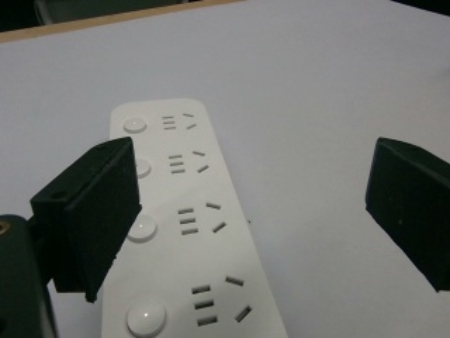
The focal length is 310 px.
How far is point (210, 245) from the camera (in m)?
0.144
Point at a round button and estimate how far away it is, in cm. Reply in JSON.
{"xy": [145, 314], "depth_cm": 11.9}
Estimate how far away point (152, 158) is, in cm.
18.7
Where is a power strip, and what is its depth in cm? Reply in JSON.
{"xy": [187, 286], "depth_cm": 12.9}
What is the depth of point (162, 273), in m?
0.133
